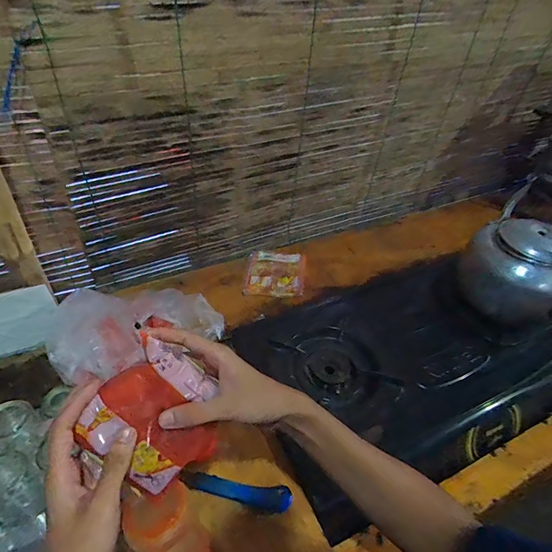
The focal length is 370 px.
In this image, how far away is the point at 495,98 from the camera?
103.1 centimetres

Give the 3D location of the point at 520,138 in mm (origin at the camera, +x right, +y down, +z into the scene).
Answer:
(858, -483, 1314)

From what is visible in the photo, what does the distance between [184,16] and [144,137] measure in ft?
0.671

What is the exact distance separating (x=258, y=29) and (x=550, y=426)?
88.6cm

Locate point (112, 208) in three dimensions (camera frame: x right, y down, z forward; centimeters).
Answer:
(-31.8, -13.2, 73.0)

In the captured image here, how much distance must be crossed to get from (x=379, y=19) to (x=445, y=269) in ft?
1.693

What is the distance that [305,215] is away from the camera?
1.020 meters

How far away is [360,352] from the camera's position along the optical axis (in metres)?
0.714

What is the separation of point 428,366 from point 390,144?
585 mm

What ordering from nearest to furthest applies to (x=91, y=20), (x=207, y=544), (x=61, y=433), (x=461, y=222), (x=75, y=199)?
(x=61, y=433) < (x=207, y=544) < (x=91, y=20) < (x=75, y=199) < (x=461, y=222)

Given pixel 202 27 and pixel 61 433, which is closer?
pixel 61 433

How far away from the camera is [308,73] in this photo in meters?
0.742

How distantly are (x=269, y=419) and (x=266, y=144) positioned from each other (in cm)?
61.5

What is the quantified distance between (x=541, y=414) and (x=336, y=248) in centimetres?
54.5

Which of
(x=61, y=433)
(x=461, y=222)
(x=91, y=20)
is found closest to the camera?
(x=61, y=433)

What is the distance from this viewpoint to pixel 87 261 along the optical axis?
0.790 meters

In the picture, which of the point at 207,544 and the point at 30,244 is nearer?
the point at 207,544

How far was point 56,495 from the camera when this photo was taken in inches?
11.28

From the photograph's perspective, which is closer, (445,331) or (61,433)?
(61,433)

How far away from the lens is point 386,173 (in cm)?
106.7

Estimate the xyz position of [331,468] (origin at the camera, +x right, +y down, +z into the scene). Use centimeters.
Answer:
(5.7, 20.0, 39.0)

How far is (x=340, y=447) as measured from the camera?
0.382 meters

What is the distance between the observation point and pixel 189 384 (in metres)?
0.351
